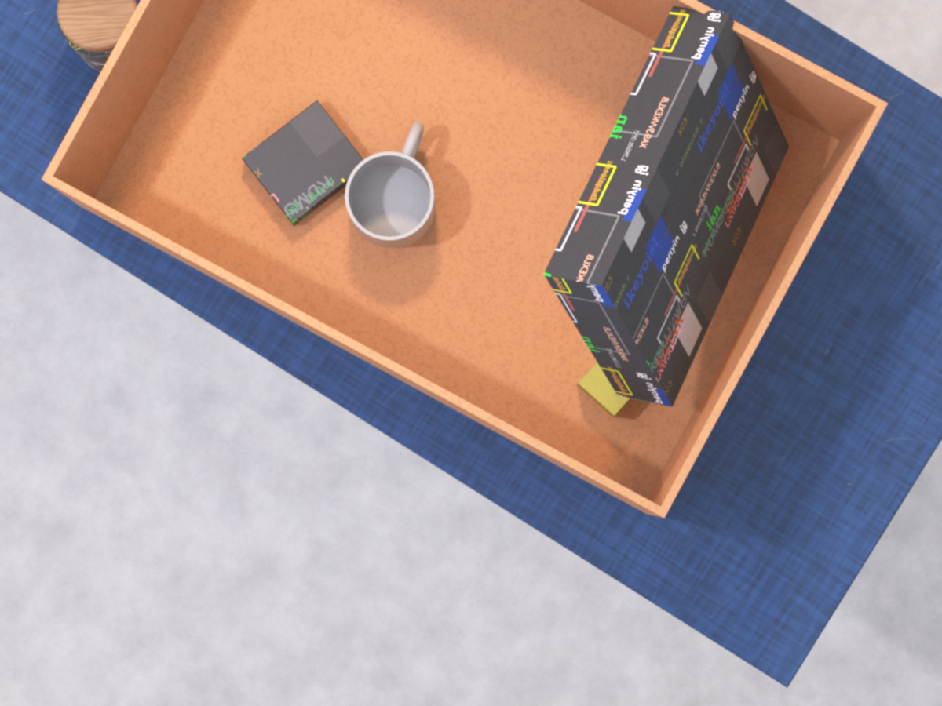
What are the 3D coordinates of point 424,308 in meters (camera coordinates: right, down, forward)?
(-0.044, -0.041, 2.348)

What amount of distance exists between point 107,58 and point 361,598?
1103 mm

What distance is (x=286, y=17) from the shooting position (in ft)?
7.747

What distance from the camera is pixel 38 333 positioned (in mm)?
3203

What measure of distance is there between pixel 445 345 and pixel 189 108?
32.7 centimetres

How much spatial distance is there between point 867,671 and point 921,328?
937mm

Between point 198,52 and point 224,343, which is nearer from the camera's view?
point 198,52

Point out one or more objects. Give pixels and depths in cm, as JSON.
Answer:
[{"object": "mug", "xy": [392, 195], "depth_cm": 234.9}]

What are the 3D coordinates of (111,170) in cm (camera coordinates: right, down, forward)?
(-33.6, -17.1, 235.5)

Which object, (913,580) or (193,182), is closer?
(193,182)

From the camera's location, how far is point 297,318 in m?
2.131

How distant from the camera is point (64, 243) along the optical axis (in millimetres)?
3209

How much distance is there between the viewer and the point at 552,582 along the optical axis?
318.6 centimetres

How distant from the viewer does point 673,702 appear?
3.179 m

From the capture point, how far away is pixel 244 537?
319.0 cm

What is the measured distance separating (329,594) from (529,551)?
0.850 feet

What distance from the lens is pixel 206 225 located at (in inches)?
92.59
